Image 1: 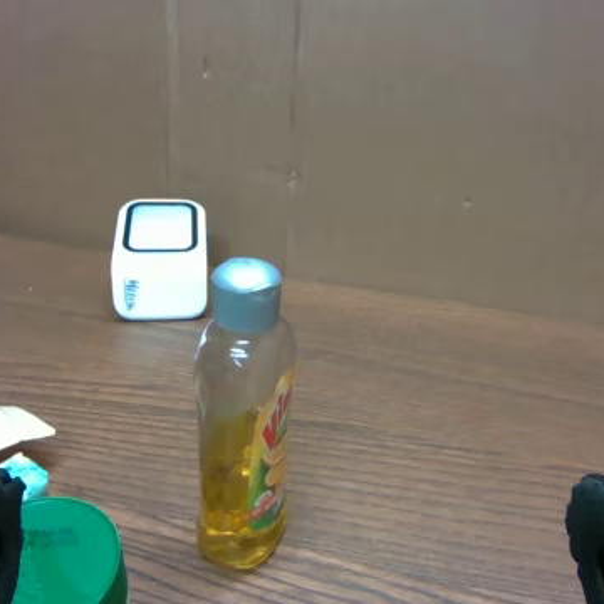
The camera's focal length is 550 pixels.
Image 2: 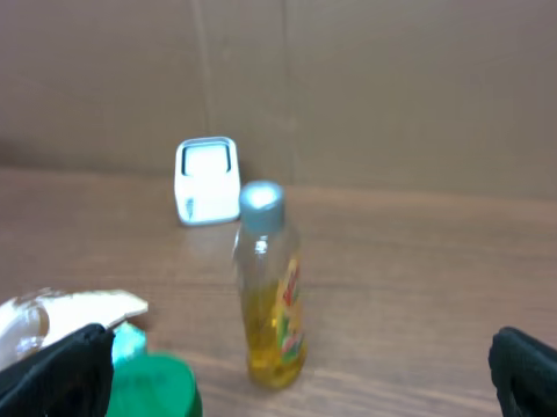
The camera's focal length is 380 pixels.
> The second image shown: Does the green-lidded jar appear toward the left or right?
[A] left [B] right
A
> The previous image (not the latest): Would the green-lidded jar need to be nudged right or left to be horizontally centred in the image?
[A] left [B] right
B
